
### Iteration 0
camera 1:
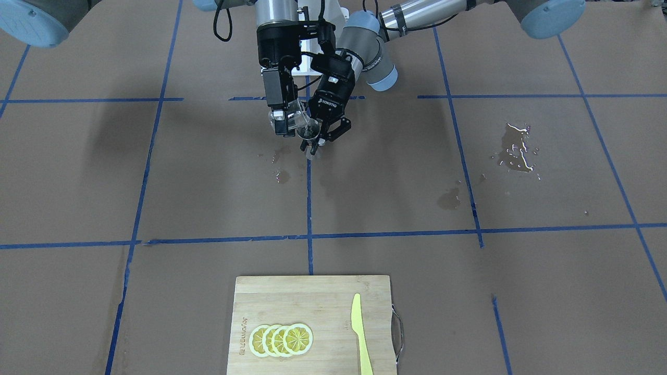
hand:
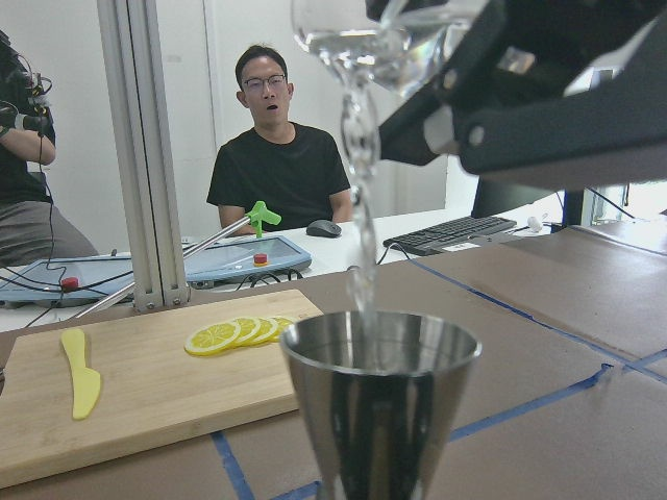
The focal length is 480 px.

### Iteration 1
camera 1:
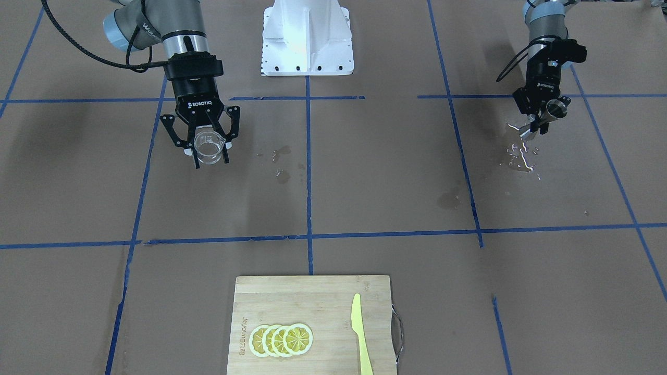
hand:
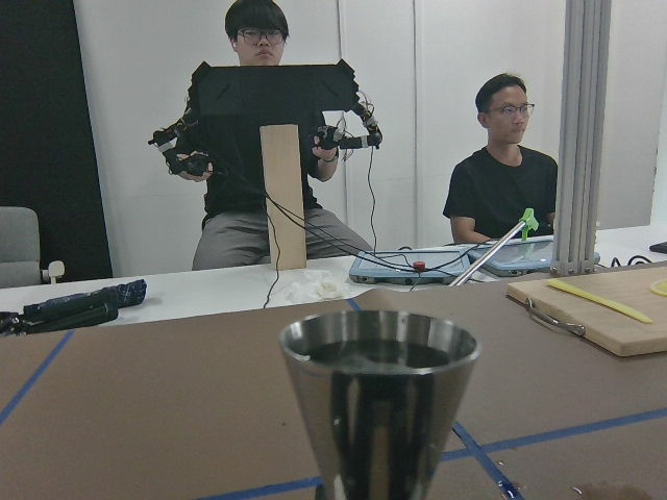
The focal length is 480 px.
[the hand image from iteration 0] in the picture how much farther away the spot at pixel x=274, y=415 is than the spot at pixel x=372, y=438 29.1cm
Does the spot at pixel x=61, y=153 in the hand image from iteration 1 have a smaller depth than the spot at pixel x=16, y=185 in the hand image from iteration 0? No
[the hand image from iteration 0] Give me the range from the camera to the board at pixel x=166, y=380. 44.1cm
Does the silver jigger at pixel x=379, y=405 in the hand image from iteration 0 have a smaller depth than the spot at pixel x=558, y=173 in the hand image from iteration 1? Yes
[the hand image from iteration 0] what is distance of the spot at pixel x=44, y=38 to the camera 208.8cm
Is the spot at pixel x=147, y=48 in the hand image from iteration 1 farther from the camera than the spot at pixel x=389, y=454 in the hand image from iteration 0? Yes
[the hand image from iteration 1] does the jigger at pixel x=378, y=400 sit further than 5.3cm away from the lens Yes
